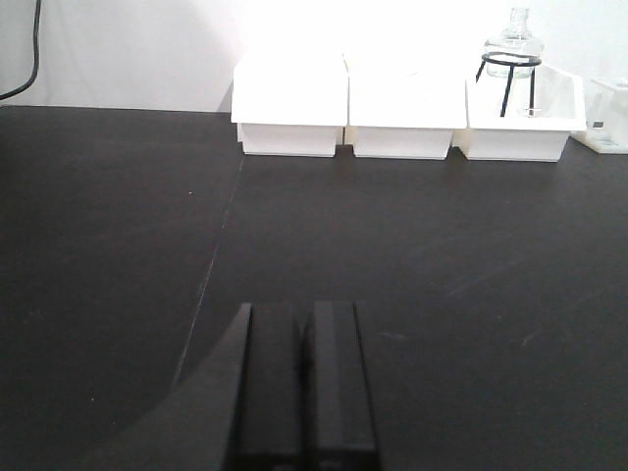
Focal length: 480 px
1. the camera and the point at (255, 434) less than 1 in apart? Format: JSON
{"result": false}
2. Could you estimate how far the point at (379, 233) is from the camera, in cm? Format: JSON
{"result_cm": 49.5}
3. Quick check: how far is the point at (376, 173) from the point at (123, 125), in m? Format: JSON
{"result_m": 0.409}
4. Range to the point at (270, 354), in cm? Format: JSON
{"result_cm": 9.4}
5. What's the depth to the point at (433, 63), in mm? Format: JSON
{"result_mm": 812}
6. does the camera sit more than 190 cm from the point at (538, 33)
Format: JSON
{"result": false}
